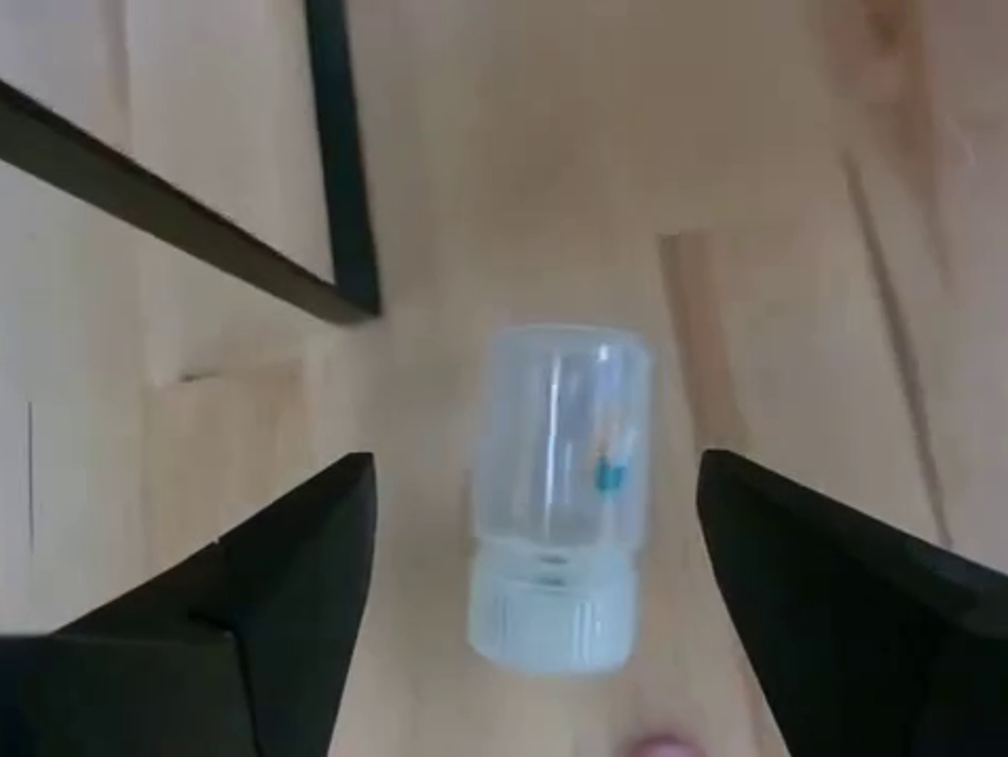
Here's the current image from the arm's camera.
What's your best estimate of how long the white cap is? I need it in mm. No need to be exact. Reply in plain English. Lengthwise, the white cap comes in at around 34 mm.
Would the white cap make it through a 60 mm-wide passage? Yep
